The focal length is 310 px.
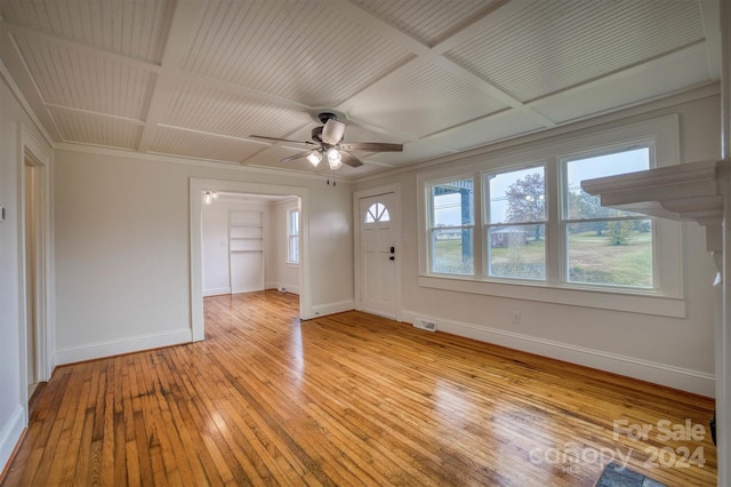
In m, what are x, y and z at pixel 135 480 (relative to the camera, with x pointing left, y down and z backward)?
(1.29, 1.33, -1.77)

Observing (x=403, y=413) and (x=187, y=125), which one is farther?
(x=187, y=125)

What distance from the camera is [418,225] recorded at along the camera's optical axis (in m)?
4.71

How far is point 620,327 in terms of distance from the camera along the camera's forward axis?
292 cm

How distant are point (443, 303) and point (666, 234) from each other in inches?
96.0

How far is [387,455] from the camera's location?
1.93m

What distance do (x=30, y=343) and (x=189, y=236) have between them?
1784 millimetres

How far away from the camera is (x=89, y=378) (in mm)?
3105

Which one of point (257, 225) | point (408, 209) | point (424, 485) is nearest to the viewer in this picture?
point (424, 485)

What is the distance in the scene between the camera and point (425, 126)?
10.5 feet

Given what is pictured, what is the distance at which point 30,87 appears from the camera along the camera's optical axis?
7.27ft

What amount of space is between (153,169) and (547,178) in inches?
184

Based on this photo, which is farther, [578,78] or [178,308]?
[178,308]

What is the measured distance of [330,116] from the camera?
2779 mm

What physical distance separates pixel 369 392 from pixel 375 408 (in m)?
0.26

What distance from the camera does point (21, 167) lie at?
91.4 inches

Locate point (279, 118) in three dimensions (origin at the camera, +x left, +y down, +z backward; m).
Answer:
(0.79, -1.14, -2.88)

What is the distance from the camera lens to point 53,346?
3.33m

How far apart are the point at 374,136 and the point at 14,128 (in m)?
2.89

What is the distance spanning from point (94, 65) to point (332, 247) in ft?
13.0

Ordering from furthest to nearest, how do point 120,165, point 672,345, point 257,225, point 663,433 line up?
point 257,225
point 120,165
point 672,345
point 663,433

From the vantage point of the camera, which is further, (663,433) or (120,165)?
(120,165)

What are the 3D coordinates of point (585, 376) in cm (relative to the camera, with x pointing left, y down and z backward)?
(-205, 124, -293)
